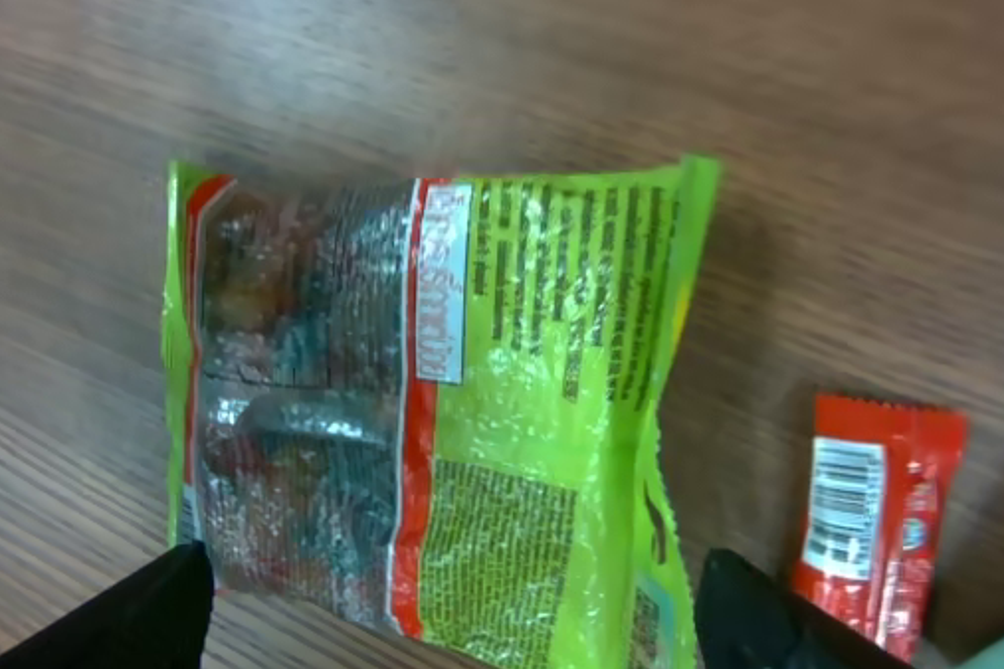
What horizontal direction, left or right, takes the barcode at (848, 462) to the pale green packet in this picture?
Left
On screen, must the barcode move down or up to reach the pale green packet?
Up
